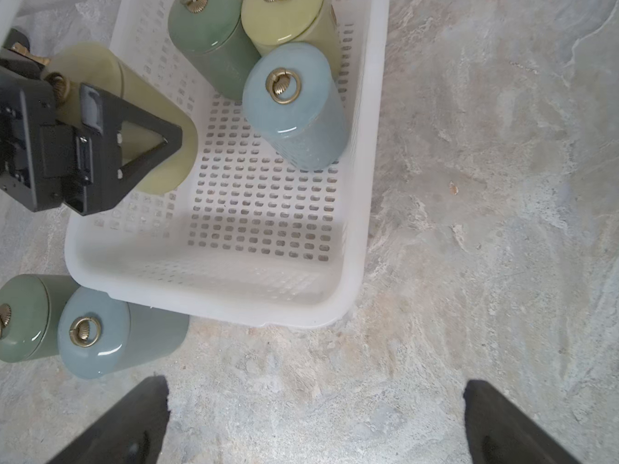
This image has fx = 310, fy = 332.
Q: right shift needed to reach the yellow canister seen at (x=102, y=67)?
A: no
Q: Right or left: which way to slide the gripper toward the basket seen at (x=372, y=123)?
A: right
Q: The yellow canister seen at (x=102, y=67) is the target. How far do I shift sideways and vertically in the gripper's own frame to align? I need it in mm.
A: left 137 millimeters and up 78 millimeters
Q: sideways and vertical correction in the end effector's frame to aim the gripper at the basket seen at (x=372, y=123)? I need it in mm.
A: right 39 millimeters and up 43 millimeters
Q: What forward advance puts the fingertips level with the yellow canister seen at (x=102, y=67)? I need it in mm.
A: 151 millimeters
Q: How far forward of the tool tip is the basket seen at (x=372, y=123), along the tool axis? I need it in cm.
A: 15.8 centimeters
